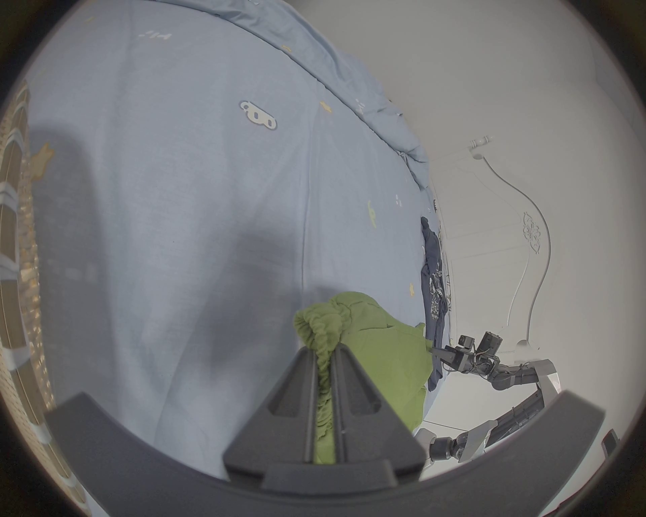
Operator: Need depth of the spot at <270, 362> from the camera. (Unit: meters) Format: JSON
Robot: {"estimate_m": 0.130}
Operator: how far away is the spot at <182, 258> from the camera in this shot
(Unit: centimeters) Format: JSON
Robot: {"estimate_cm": 9.9}
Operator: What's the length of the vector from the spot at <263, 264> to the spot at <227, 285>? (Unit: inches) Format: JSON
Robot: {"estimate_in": 1.4}
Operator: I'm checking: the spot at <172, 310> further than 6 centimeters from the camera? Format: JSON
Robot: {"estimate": true}
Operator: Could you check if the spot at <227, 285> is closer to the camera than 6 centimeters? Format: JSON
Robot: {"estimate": false}
